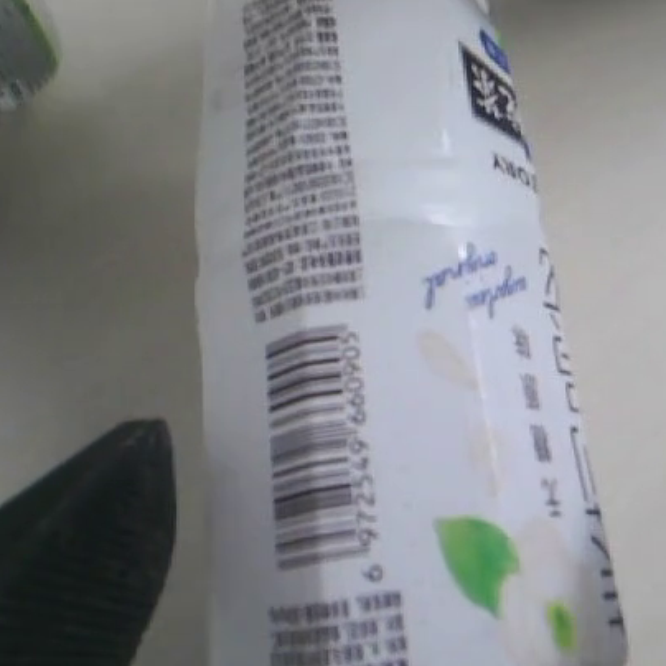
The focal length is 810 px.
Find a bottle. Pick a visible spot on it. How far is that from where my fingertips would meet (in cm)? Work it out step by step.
Where the fingertips would meet: at (440, 483), depth: about 12.0 cm
Bottle: at (411, 546), depth: about 10.2 cm
Forward = object depth - fingertip depth = 10.2 - 12.0 = -1.8 cm
Right of the fingertips: about -0.4 cm
Down from the fingertips: about 0.3 cm
Straight-line distance = sqrt(forward^2 + right^2 + down^2) = sqrt((-1.8)^2 + (-0.4)^2 + 0.3^2) = 1.9 cm
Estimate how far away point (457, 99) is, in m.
0.135
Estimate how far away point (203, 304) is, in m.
0.131
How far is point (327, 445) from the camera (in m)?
0.108
